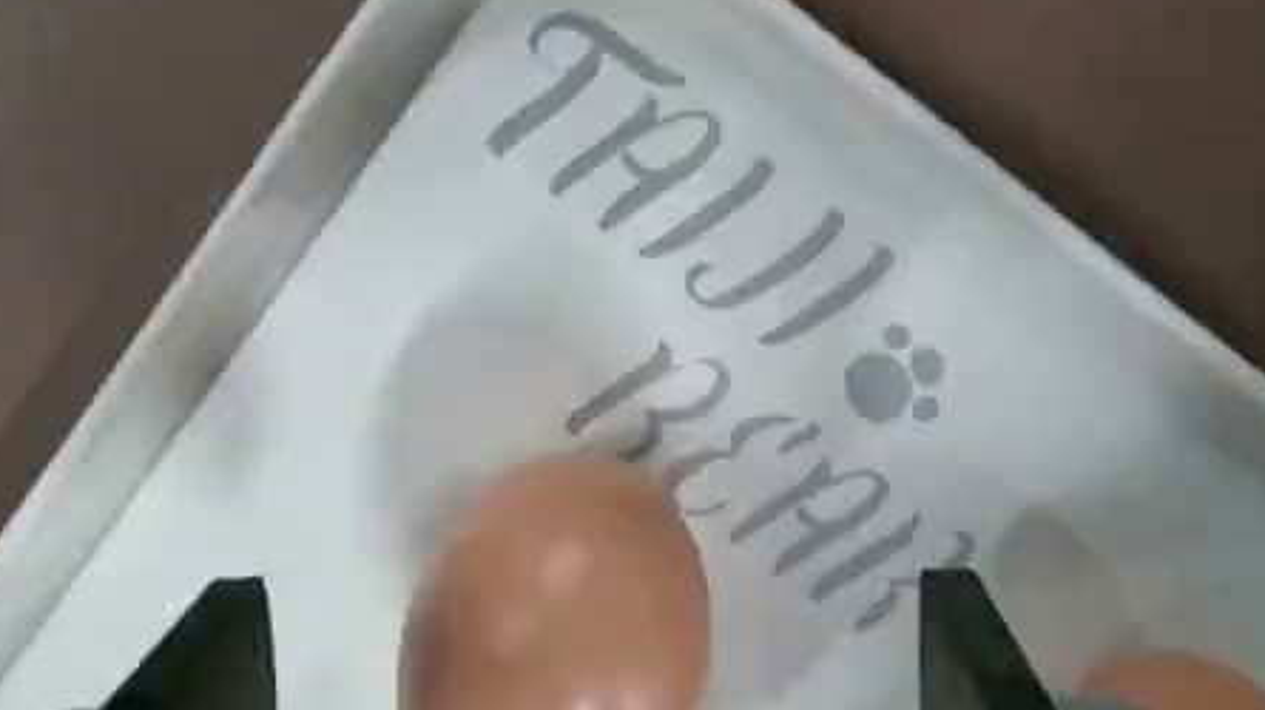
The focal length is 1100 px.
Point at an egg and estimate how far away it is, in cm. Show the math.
Pixel: (552, 660)
Edge pixels: (399, 657), (706, 657)
Size in the image = 706 - 399 = 307 px
Actual size ~ 4.3 cm
Distance from the camera = focal length * actual size / size in the image = 1100 * 4.3 / 307 = 15.4 cm
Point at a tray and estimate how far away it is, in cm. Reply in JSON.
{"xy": [584, 197], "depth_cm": 16.4}
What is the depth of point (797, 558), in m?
0.176
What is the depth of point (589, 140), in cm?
16.3
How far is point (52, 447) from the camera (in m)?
0.174
